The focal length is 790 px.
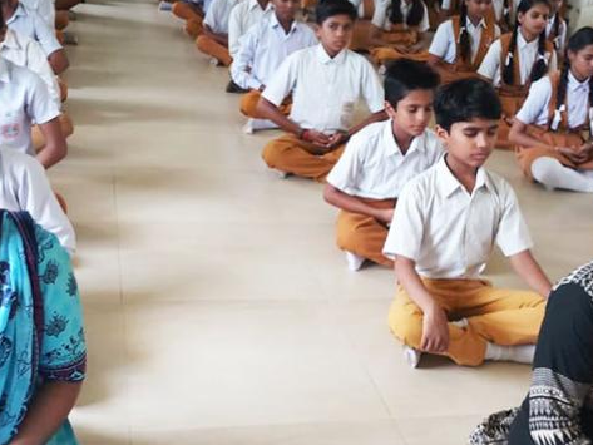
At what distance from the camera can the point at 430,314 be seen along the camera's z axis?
220 centimetres

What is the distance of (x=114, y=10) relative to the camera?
26.8 ft

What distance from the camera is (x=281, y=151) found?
3.77m

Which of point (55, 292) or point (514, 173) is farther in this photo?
point (514, 173)

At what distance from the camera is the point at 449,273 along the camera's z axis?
2509mm

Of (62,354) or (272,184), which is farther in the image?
(272,184)

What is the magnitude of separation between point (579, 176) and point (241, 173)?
1705mm

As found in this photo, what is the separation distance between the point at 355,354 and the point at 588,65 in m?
2.36

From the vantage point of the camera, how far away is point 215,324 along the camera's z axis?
247cm

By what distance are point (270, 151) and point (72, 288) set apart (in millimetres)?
2426

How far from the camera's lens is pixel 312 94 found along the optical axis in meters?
3.97

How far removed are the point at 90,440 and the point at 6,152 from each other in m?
0.93

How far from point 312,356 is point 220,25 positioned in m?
4.52

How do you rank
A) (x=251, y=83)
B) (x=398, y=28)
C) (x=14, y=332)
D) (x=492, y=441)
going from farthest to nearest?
(x=398, y=28) → (x=251, y=83) → (x=492, y=441) → (x=14, y=332)

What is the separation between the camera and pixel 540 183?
160 inches

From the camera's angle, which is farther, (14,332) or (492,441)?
(492,441)

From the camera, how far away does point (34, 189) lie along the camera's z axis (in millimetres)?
2363

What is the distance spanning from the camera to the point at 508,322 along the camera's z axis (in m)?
2.36

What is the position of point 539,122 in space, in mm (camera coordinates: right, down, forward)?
(1307, -539, 4244)

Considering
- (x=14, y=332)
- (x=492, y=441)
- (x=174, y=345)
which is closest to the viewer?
(x=14, y=332)

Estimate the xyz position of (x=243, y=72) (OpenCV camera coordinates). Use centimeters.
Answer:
(-34, -96, 509)

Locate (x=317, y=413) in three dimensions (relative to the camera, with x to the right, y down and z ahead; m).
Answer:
(0.06, 0.50, 2.09)

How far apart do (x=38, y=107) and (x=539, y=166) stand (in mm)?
2423
